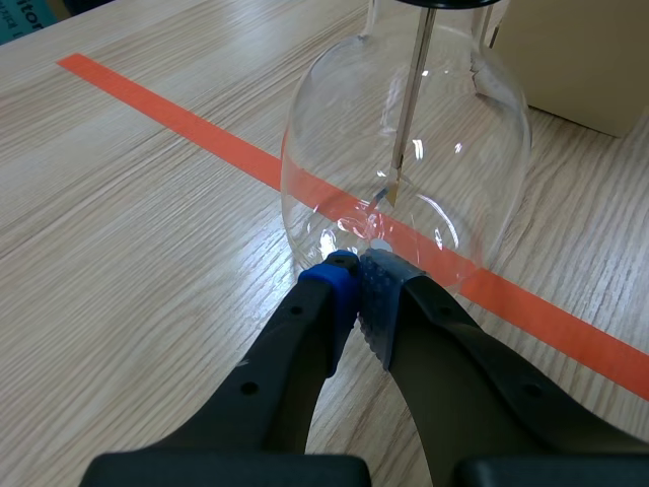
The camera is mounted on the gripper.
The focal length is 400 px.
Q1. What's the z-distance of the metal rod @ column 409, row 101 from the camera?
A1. 11.8cm

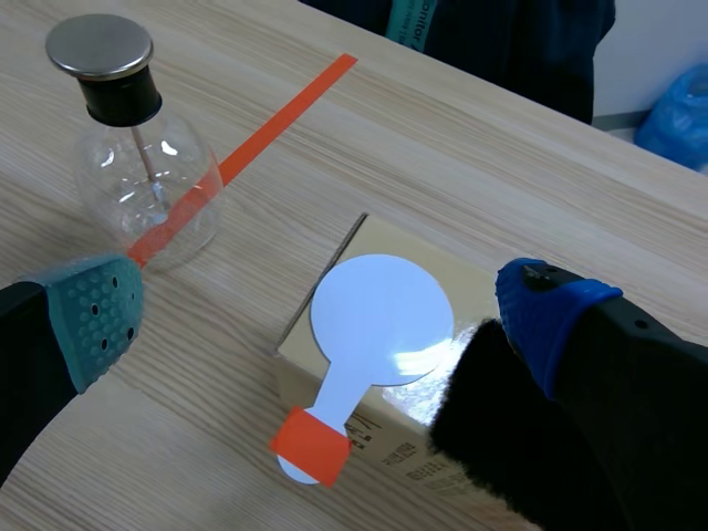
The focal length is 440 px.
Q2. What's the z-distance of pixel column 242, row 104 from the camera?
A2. 43.4cm

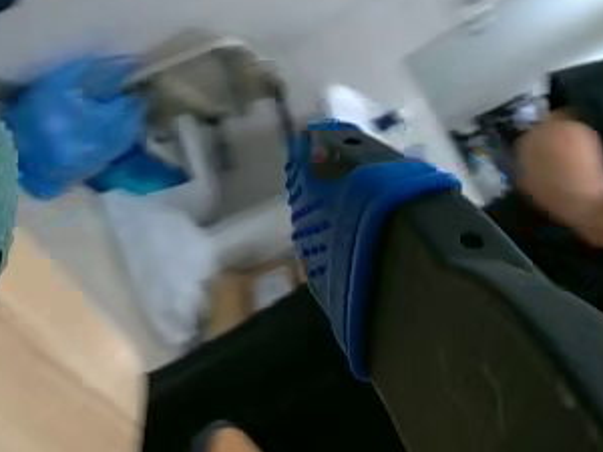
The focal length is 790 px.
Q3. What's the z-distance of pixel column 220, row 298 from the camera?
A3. 235.3cm

